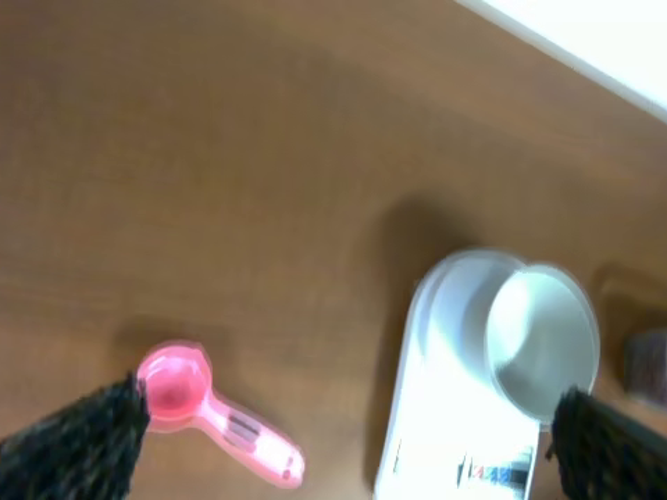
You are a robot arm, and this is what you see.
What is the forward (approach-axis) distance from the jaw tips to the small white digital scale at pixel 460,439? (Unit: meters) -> 0.196 m along the approach axis.
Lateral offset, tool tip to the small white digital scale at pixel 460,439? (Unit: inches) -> Looks like 3.4 in to the right.
